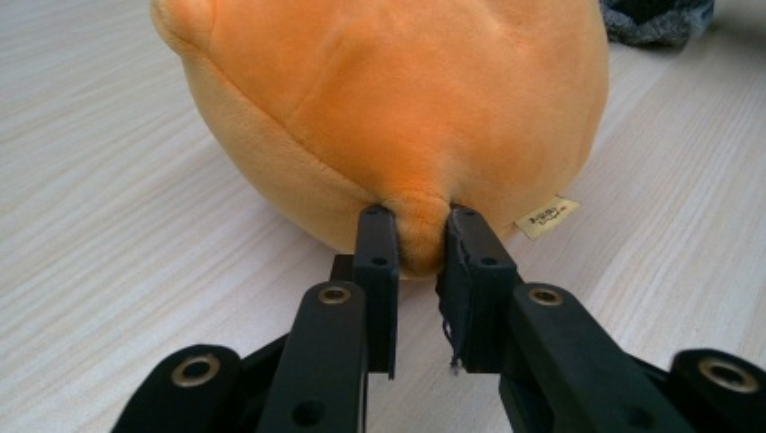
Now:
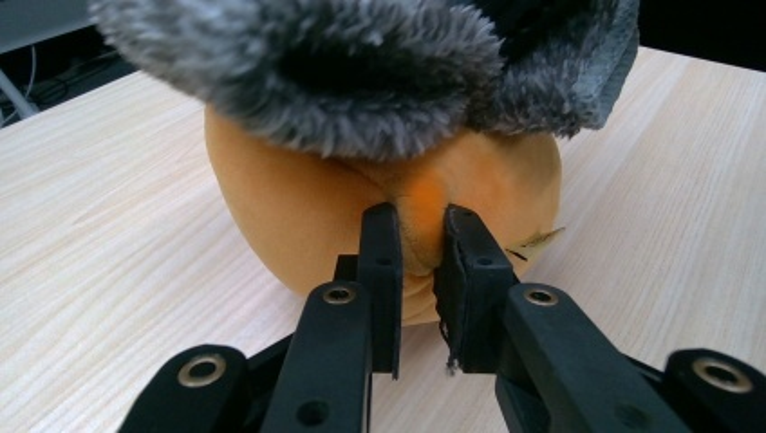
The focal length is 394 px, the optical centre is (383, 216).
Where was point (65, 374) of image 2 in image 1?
[67, 232]
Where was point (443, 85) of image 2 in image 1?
moved
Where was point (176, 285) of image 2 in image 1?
[183, 160]
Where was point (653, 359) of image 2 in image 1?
[675, 258]
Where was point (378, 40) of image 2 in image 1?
moved
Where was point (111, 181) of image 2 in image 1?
[112, 59]
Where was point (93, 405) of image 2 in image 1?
[97, 261]
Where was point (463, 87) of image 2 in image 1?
moved
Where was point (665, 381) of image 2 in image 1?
on the gripper
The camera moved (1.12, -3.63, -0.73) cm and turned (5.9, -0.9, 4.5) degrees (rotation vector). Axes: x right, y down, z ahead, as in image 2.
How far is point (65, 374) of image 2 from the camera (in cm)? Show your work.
Match in image 1: (67, 232)
Lens distortion: small
With the camera's turn undone = (67, 232) rotated by (-5.9, 0.9, -4.5) degrees = (77, 297)
Disparity in y = 297 - 374 = -77 px
Pixels from centre = 297 - 216 = 81 px
Depth = (focal length * move down - pixels from centre * move ahead) / disparity = (394 * (-3.63) - 81 * (-0.73)) / (-77) = (-1430.22 - (-59.13)) / (-77) = -1371.09 / (-77) = 17.8 cm
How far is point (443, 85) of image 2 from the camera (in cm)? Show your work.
Match in image 1: it moved, so can't triangulate
Estimated depth ~ 9.2 cm
